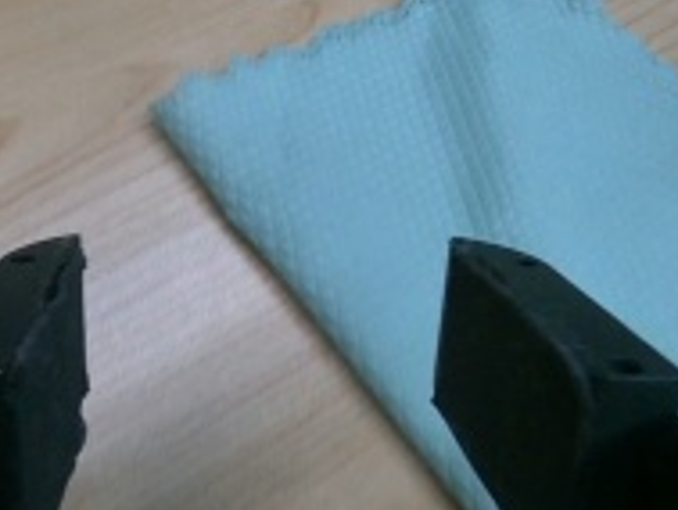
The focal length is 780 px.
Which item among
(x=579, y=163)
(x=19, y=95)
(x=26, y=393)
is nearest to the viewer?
(x=26, y=393)

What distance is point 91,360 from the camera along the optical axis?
133mm

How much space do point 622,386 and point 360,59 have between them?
5.25 inches

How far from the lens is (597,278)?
176mm

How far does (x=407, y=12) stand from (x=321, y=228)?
73 millimetres

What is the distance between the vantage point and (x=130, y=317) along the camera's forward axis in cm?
13.9

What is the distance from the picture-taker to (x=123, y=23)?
0.176 m

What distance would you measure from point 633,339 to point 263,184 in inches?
3.79

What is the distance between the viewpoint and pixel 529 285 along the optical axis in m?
0.089

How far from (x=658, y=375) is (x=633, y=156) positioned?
13.8 centimetres

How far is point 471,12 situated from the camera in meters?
0.212

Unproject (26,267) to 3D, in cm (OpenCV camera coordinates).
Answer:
(-3.6, 0.1, 8.4)

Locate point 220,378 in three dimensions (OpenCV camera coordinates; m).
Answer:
(-0.022, 0.022, 0.139)

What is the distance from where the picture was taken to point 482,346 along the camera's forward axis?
0.294 feet

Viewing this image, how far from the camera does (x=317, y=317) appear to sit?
0.151 meters

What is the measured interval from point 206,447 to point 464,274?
0.061 m

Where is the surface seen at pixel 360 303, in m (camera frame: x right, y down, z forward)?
(0.003, 0.009, 0.156)

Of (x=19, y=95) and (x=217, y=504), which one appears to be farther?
(x=19, y=95)

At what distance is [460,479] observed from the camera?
0.142 m

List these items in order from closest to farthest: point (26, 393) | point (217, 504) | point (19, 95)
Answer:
point (26, 393) < point (217, 504) < point (19, 95)

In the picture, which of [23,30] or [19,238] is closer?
[19,238]

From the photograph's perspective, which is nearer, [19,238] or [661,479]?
[661,479]

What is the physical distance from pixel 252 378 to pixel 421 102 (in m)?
0.083
